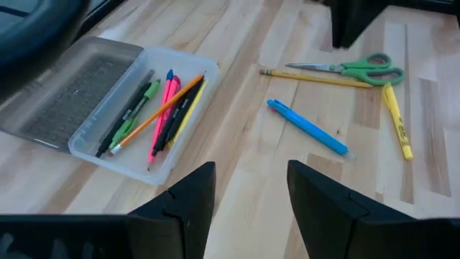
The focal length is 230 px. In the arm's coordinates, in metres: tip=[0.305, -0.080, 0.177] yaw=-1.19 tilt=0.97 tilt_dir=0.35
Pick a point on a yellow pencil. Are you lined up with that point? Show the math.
Yellow pencil: at (270, 72)
Going straight down, the gripper lands at: (235, 245)
Error right in the picture ≈ 0.064 m
Error up in the picture ≈ 0.276 m
Picture right, in the arm's axes = (cos(yaw), sin(yaw)) = (cos(-1.19), sin(-1.19)) = (0.372, -0.928)
Picture up, in the arm's axes = (-sin(yaw), cos(yaw)) = (0.928, 0.372)
Move = error right × picture right + error up × picture up = 0.064 × (0.372, -0.928) + 0.276 × (0.928, 0.372) = (0.280, 0.043) m
New position = tip + move = (0.305, -0.080) + (0.280, 0.043) = (0.585, -0.037) m
Length of the move = √(0.280² + 0.043²) = 0.283 m
Lined up (within 0.02 m)? 0.283 ≥ 0.02, so no
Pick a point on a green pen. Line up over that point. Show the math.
Green pen: at (128, 125)
Going straight down, the gripper lands at: (235, 245)
Error right in the picture ≈ -0.155 m
Error up in the picture ≈ 0.157 m
Picture right, in the arm's axes = (cos(yaw), sin(yaw)) = (cos(-1.19), sin(-1.19)) = (0.372, -0.928)
Picture up, in the arm's axes = (-sin(yaw), cos(yaw)) = (0.928, 0.372)
Move = error right × picture right + error up × picture up = -0.155 × (0.372, -0.928) + 0.157 × (0.928, 0.372) = (0.088, 0.202) m
New position = tip + move = (0.305, -0.080) + (0.088, 0.202) = (0.393, 0.122) m
Length of the move = √(0.088² + 0.202²) = 0.220 m
Lined up to begin with (within 0.02 m)? 0.220 ≥ 0.02, so no
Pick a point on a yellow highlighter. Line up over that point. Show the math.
Yellow highlighter: at (389, 96)
Going straight down, the gripper lands at: (235, 245)
Error right in the picture ≈ 0.247 m
Error up in the picture ≈ 0.211 m
Picture right, in the arm's axes = (cos(yaw), sin(yaw)) = (cos(-1.19), sin(-1.19)) = (0.372, -0.928)
Picture up, in the arm's axes = (-sin(yaw), cos(yaw)) = (0.928, 0.372)
Move = error right × picture right + error up × picture up = 0.247 × (0.372, -0.928) + 0.211 × (0.928, 0.372) = (0.288, -0.151) m
New position = tip + move = (0.305, -0.080) + (0.288, -0.151) = (0.593, -0.231) m
Length of the move = √(0.288² + (-0.151)²) = 0.325 m
Lined up to begin with (within 0.02 m)? 0.325 ≥ 0.02, so no
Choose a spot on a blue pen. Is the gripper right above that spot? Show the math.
Blue pen: at (292, 117)
Going straight down, the gripper lands at: (235, 245)
Error right in the picture ≈ 0.086 m
Error up in the picture ≈ 0.169 m
Picture right, in the arm's axes = (cos(yaw), sin(yaw)) = (cos(-1.19), sin(-1.19)) = (0.372, -0.928)
Picture up, in the arm's axes = (-sin(yaw), cos(yaw)) = (0.928, 0.372)
Move = error right × picture right + error up × picture up = 0.086 × (0.372, -0.928) + 0.169 × (0.928, 0.372) = (0.189, -0.017) m
New position = tip + move = (0.305, -0.080) + (0.189, -0.017) = (0.494, -0.097) m
Length of the move = √(0.189² + (-0.017)²) = 0.190 m
Lined up (within 0.02 m)? 0.190 ≥ 0.02, so no
